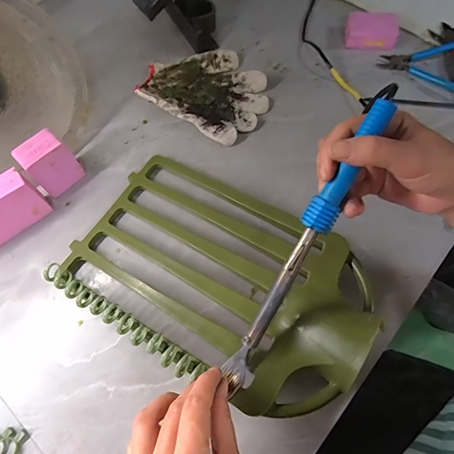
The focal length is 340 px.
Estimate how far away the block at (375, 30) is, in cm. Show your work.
Endpoints: (344, 30), (399, 30)
Physical size ≈ 8.8 cm
Apparent size = 399 − 344 = 55 px
Depth = focal length × physical size ÷ apparent size = 340 × 8.8 ÷ 55 = 54.4 cm
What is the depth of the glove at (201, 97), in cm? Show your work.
Endpoints: (150, 64), (255, 128)
Physical size ≈ 18.7 cm
Apparent size = √((255 − 150)² + (128 − 64)²) = 123 px
Depth = focal length × physical size ÷ apparent size = 340 × 18.7 ÷ 123 = 51.7 cm
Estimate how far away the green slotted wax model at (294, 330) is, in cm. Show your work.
Endpoints: (98, 220), (361, 367)
Physical size ≈ 32.6 cm
Apparent size = √((361 − 98)² + (367 − 220)²) = 301 px
Depth = focal length × physical size ÷ apparent size = 340 × 32.6 ÷ 301 = 36.8 cm
